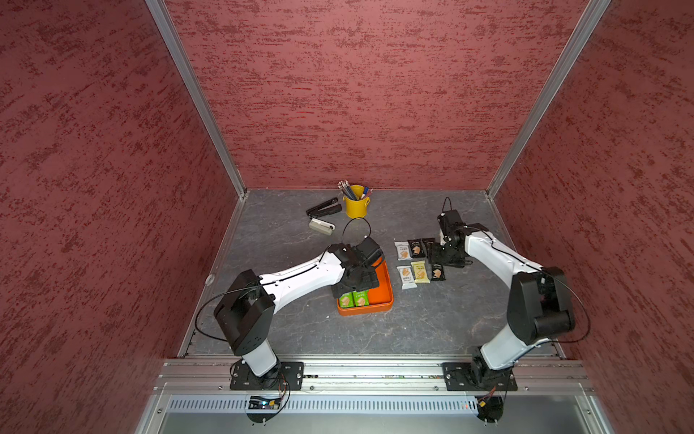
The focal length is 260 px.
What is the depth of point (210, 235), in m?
1.02
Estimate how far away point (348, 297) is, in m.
0.88
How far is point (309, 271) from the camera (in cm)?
52.9
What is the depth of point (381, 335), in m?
0.83
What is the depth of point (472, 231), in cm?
65.6
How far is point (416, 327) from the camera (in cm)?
84.6
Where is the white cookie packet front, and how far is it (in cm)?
(406, 275), 94.7 cm
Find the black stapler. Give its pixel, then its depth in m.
(332, 205), 1.142 m
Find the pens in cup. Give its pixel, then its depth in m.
(343, 185), 1.013 m
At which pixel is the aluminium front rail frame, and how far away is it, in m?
(354, 396), 0.768 m
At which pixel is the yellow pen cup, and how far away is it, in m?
(356, 208), 1.099 m
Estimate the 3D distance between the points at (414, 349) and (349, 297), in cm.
25.5
